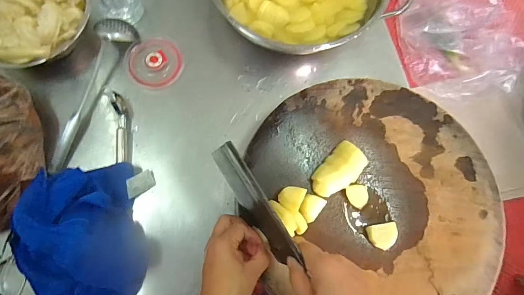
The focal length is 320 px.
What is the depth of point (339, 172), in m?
0.46
